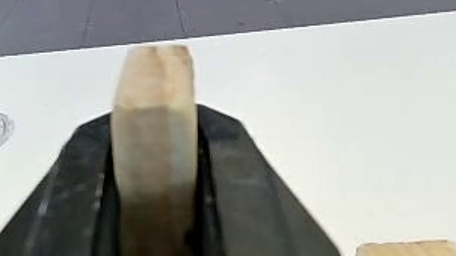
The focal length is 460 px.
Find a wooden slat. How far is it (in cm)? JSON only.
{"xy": [153, 118], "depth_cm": 6.7}
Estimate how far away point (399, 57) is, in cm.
35.2
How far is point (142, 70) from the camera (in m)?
0.08
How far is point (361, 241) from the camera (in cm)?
22.9
